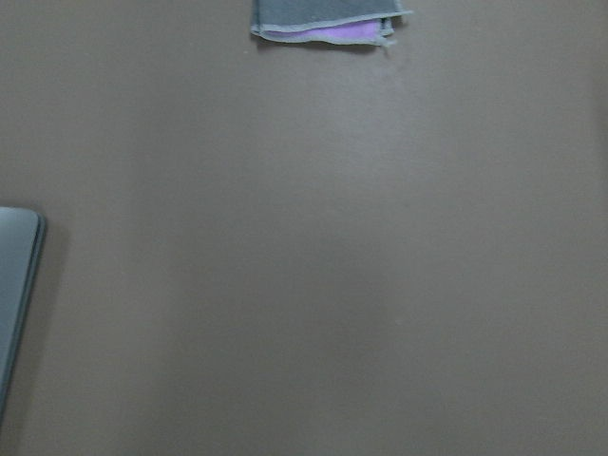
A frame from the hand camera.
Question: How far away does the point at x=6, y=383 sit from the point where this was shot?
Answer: 31.8 cm

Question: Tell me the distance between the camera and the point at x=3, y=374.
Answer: 31.7 cm

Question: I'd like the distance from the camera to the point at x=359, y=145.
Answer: 36.8 cm

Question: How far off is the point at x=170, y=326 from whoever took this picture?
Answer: 33.5 cm

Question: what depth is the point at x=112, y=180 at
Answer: 36.0 cm

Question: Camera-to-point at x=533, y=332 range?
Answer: 33.6 cm

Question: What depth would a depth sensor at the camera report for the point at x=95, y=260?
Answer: 34.5 cm

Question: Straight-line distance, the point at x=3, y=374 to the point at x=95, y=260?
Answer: 10.1 cm

